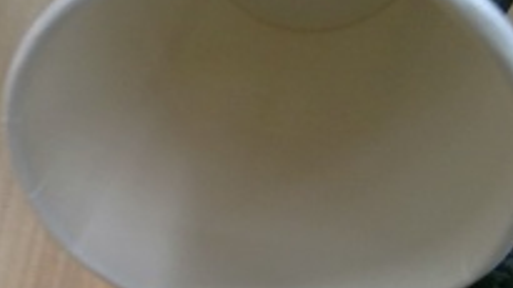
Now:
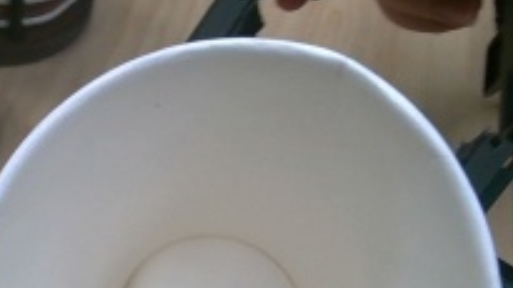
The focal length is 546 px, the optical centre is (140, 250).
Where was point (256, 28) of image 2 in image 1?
out of view
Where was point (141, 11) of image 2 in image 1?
out of view
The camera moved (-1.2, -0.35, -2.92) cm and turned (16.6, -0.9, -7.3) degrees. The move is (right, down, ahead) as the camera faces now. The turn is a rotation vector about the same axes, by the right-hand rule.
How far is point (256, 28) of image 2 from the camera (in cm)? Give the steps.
In image 1: out of view, so can't triangulate
Estimated depth ≈ 16.7 cm
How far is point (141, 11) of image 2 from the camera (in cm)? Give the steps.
In image 1: out of view, so can't triangulate
Estimated depth ≈ 30.8 cm
